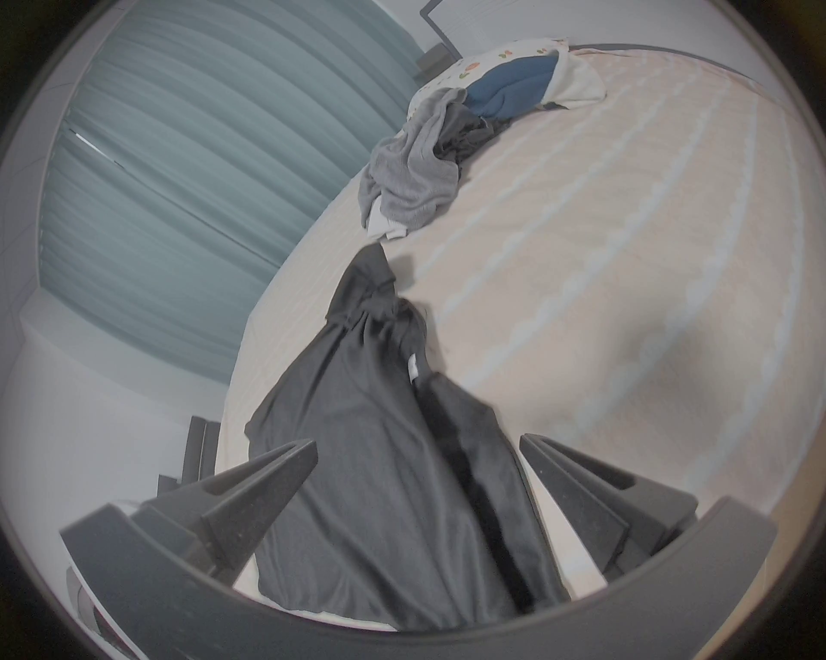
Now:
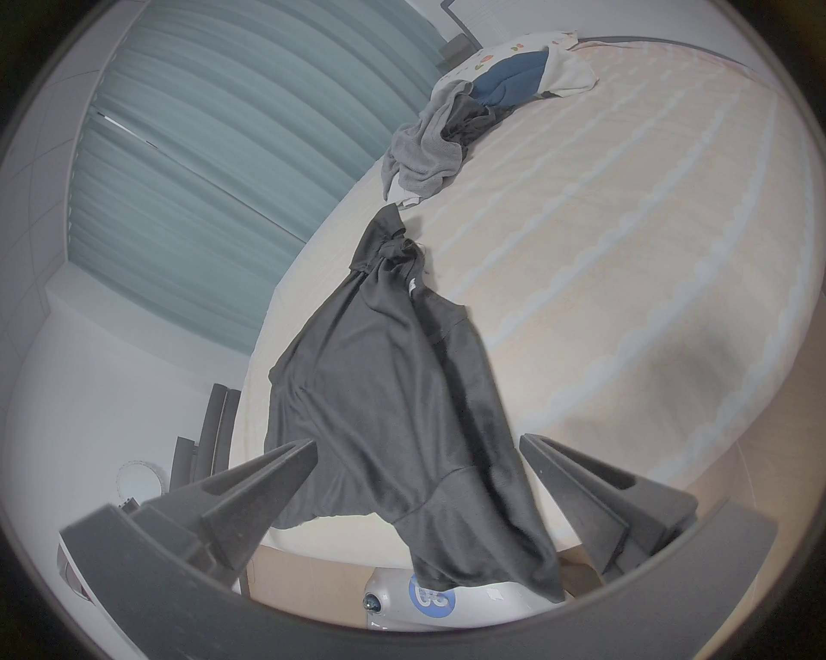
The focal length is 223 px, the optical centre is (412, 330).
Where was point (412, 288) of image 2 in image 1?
[413, 372]
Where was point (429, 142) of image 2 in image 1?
[418, 161]
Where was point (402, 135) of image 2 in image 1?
[384, 152]
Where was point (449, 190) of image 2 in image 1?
[446, 222]
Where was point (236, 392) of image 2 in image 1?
[216, 426]
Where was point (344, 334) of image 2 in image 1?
[326, 406]
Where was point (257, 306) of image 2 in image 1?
[232, 334]
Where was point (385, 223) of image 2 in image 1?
[368, 270]
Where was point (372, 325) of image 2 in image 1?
[361, 406]
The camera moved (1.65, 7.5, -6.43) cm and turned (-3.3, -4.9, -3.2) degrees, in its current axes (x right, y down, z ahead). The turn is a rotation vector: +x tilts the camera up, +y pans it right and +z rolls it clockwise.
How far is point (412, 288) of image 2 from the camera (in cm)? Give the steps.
Match in image 1: (413, 372)
Lens distortion: small
Without the rotation = (413, 372) rotated by (3.3, 4.9, 3.2) degrees = (430, 359)
Parallax in y = 359 - 288 = 71 px
Pixels from centre = 359 - 330 = 29 px
Depth = (focal length × move down - pixels from centre × move ahead) / parallax = (223 × 7.5 - 29 × (-6.43)) / 71 = (1672.5 - (-186.47)) / 71 = 1858.97 / 71 = 26.2 cm
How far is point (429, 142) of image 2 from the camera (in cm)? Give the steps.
Match in image 1: (418, 161)
Lens distortion: too large to triangulate
Depth ≈ 32.3 cm
